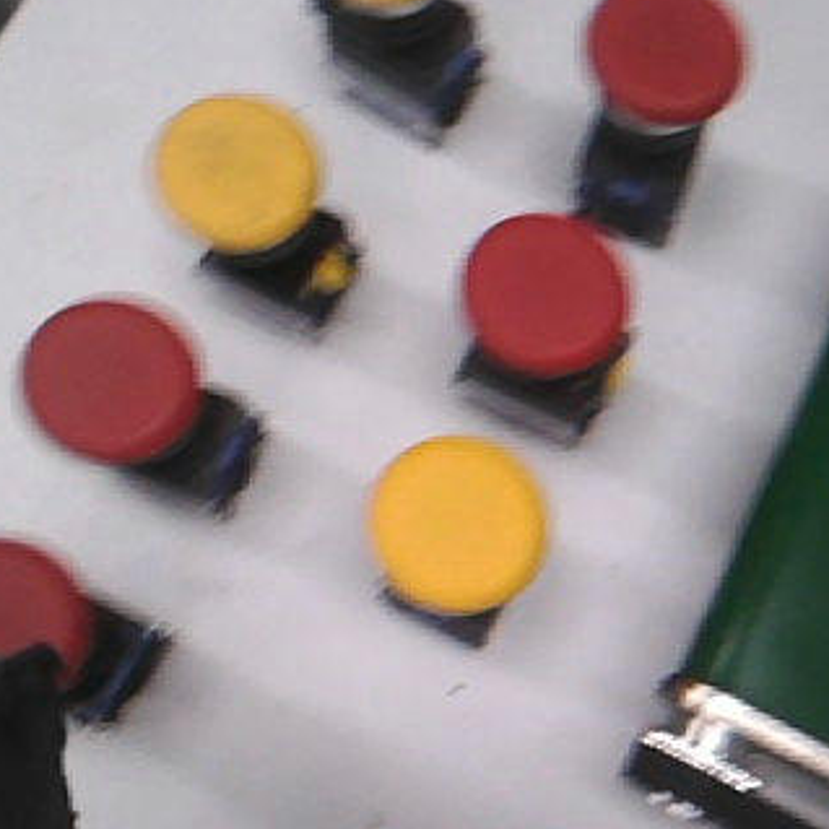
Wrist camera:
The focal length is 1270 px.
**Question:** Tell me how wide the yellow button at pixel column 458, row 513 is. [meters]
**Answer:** 0.036 m

